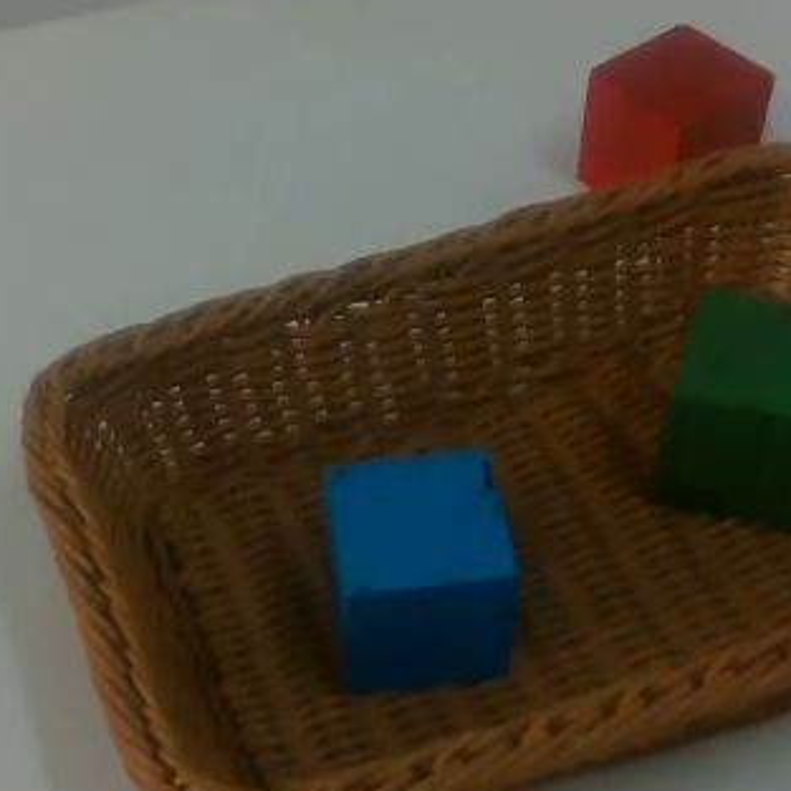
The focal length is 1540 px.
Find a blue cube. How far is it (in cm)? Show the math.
Position in the image: (423, 557)
Endpoints: (411, 454), (438, 683)
Span in pixels = √((438 − 411)² + (683 − 454)²) = 231 px
True span ≈ 6.8 cm
Distance = focal length × true span / span in pixels = 1540 × 6.8 / 231 = 45.3 cm
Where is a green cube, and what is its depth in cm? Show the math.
Position in the image: (761, 392)
Endpoints: (736, 517), (779, 302)
Span in pixels = √((779 − 736)² + (517 − 302)²) = 219 px
True span ≈ 6.7 cm
Distance = focal length × true span / span in pixels = 1540 × 6.7 / 219 = 47.1 cm
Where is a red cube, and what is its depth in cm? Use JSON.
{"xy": [681, 97], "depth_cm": 57.5}
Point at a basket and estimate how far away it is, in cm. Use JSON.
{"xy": [524, 332], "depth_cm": 52.8}
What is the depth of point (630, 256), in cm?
52.6
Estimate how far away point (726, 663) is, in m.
0.398
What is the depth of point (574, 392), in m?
0.536
